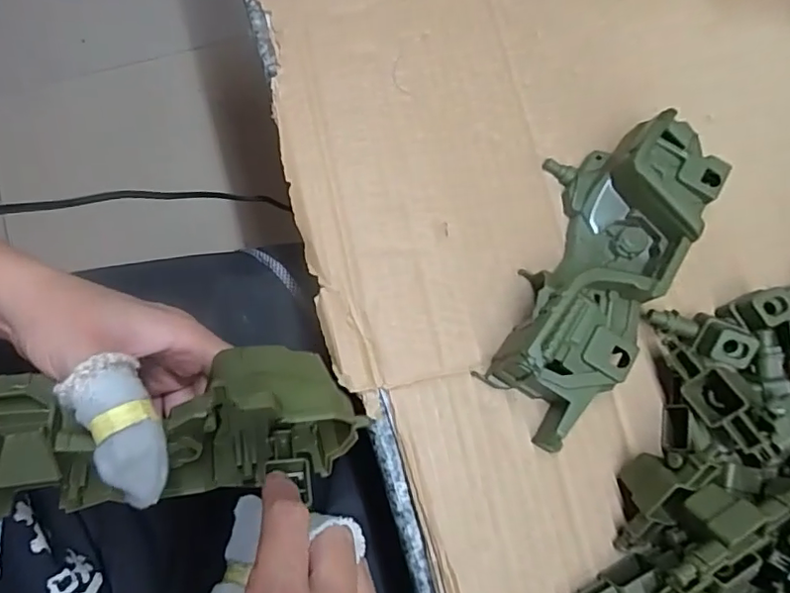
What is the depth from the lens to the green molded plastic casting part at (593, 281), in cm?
28.5
